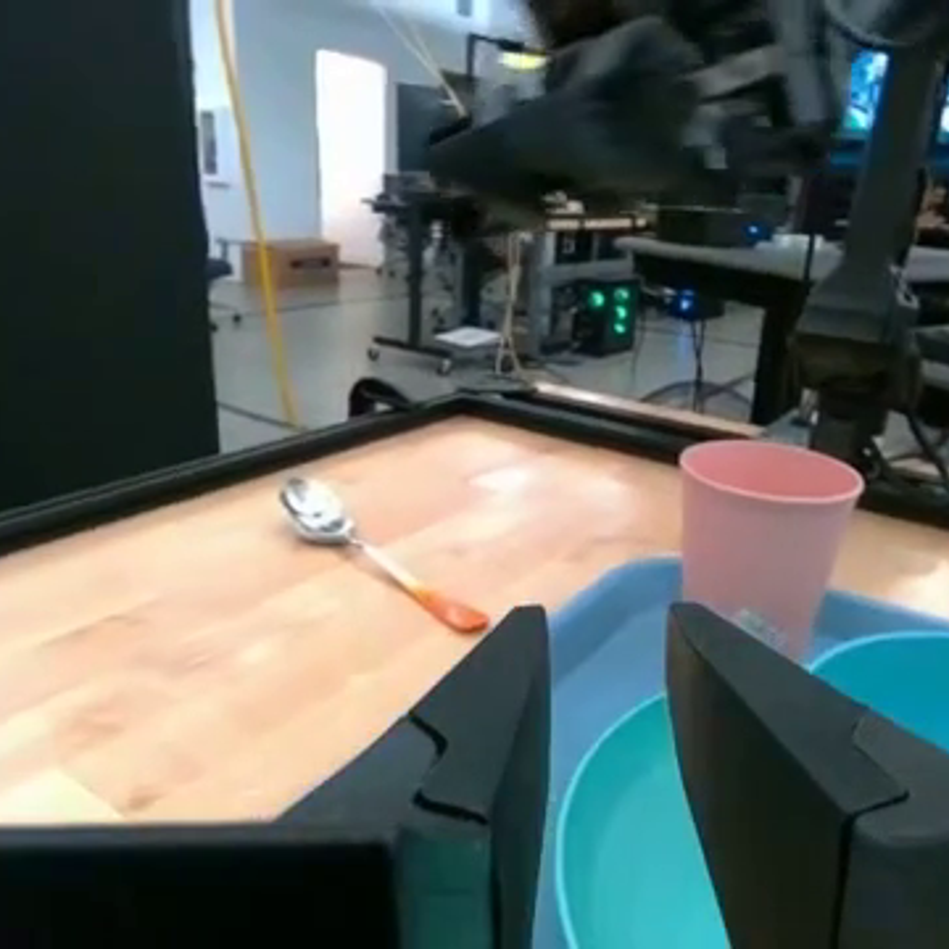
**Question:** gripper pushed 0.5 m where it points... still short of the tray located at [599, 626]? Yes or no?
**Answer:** No

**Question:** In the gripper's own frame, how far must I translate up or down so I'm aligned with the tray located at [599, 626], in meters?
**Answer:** 0.166 down

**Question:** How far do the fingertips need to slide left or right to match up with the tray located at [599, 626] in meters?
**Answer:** 0.030 to the right

